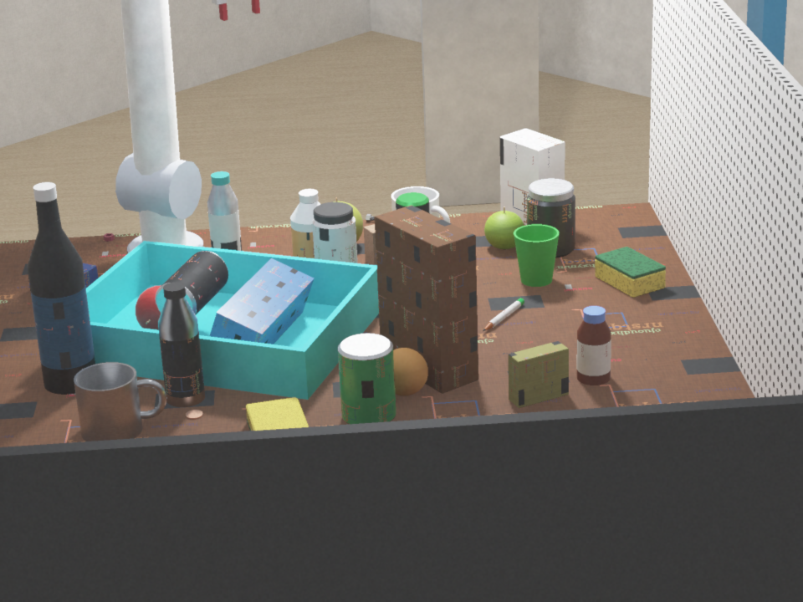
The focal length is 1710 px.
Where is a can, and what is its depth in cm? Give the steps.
Position in the image: (198, 280)
Endpoints: (176, 271), (207, 302)
Apparent size = √((207 - 176)² + (302 - 271)²) = 44 px
Real size ≈ 6.3 cm
Depth = focal length · real size / apparent size = 1710 · 6.3 / 44 = 244.8 cm
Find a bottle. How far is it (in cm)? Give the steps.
Position in the image: (223, 214)
Endpoints: (220, 171), (226, 249)
Apparent size = √((226 - 220)² + (249 - 171)²) = 78 px
Real size ≈ 12.9 cm
Depth = focal length · real size / apparent size = 1710 · 12.9 / 78 = 282.8 cm
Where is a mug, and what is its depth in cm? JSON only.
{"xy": [112, 401], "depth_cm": 225.4}
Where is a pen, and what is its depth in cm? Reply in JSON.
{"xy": [504, 313], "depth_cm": 258.2}
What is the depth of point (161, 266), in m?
2.724
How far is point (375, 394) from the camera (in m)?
2.270
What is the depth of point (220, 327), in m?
2.445
